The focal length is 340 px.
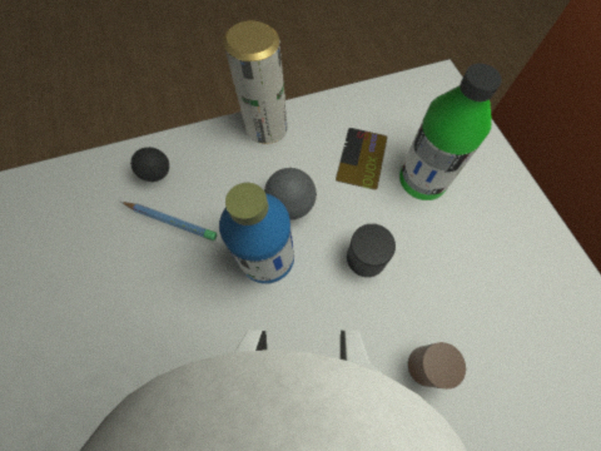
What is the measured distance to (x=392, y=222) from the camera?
0.39 meters

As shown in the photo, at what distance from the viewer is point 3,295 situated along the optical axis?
37.5cm

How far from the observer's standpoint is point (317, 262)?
37.6 cm

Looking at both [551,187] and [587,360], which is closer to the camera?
[587,360]

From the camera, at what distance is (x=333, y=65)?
1501 mm

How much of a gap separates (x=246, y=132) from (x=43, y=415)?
1.162 ft

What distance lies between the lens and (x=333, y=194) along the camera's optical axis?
409 millimetres

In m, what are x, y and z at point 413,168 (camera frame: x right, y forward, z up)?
(0.129, 0.367, 0.064)

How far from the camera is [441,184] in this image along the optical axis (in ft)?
1.20

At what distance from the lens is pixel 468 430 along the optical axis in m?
0.31

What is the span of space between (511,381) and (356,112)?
369mm

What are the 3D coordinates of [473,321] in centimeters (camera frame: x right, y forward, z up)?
(18.7, 34.4, -10.2)

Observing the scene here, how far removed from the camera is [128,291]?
0.37 m

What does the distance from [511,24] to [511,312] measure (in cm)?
187.3

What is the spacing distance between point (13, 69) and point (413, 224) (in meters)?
1.84
